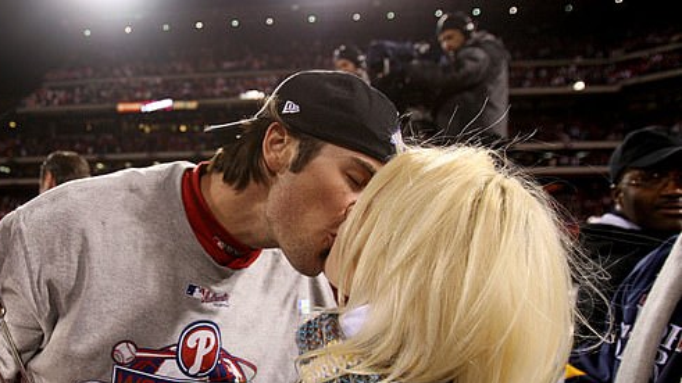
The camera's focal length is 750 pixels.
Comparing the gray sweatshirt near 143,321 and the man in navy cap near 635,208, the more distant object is the man in navy cap.
